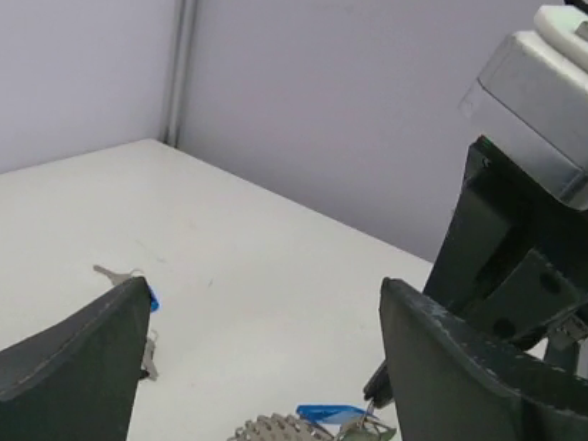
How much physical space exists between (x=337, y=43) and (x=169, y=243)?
0.388 metres

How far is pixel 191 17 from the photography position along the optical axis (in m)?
0.919

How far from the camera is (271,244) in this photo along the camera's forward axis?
2.406ft

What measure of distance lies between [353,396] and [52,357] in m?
0.457

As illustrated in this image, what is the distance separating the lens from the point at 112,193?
2.499 ft

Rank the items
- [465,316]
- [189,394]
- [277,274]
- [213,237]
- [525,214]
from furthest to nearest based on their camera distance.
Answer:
[213,237]
[277,274]
[189,394]
[465,316]
[525,214]

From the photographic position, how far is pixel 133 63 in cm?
87.9

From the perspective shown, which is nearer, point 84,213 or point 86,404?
point 86,404

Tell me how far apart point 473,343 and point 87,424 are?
0.070m

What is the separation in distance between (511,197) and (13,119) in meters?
0.714

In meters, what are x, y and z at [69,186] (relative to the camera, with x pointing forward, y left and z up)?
(0.750, 0.307, 0.047)

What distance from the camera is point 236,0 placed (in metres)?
0.882

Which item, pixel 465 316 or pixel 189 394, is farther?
pixel 189 394

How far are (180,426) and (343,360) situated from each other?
0.185 meters

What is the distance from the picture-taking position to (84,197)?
28.82 inches

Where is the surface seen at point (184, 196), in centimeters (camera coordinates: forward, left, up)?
(80.3, 15.8, 3.5)

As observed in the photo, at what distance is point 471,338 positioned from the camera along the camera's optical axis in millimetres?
102

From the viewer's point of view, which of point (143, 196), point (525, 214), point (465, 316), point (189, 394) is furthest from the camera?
point (143, 196)

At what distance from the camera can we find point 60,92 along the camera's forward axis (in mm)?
779

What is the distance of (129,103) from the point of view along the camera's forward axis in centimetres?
90.4

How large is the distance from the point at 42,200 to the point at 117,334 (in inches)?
25.73

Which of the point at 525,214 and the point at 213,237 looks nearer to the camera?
the point at 525,214

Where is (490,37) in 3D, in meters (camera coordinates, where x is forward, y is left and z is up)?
(0.729, -0.251, 0.234)
